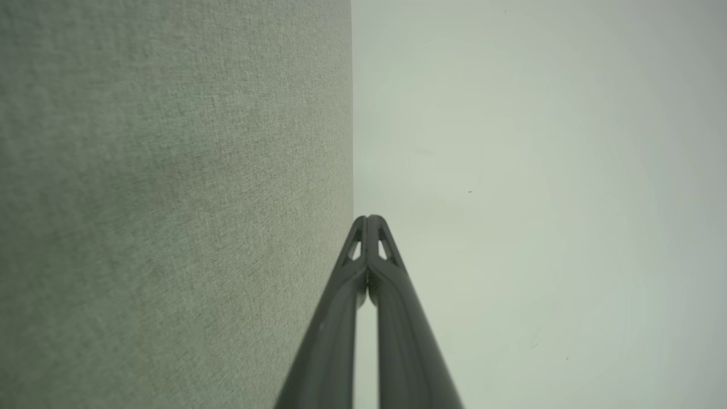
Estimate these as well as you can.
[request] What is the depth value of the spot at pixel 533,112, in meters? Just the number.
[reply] 0.333
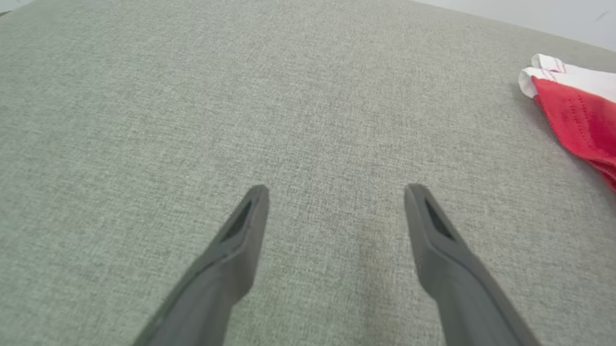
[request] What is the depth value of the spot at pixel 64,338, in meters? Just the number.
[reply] 0.111
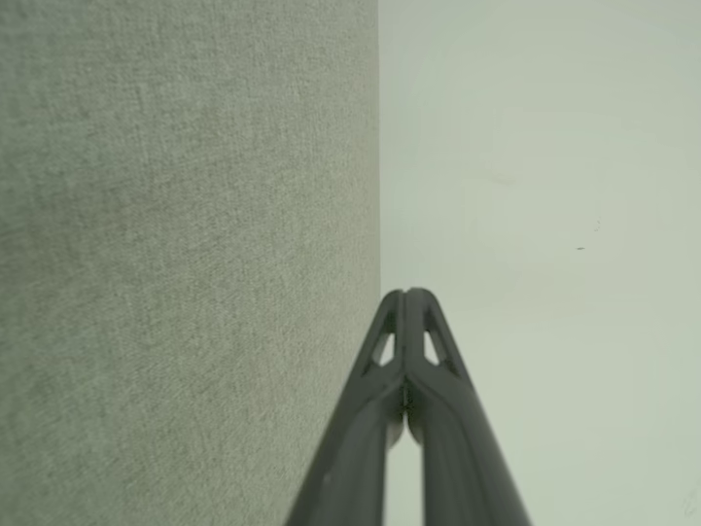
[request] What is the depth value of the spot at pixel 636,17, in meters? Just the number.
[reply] 0.317
